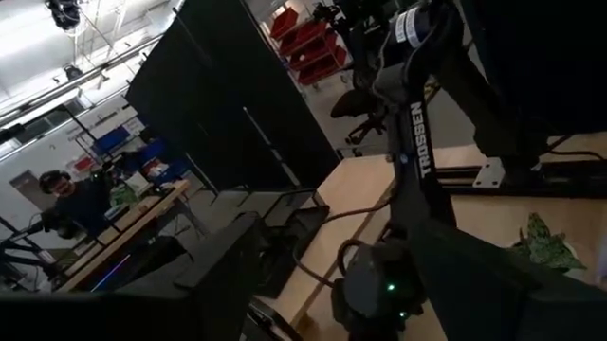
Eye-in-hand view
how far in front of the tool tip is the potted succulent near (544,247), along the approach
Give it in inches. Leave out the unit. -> 8.7
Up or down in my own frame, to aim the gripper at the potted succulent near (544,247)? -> down
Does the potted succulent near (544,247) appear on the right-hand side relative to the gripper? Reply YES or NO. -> YES
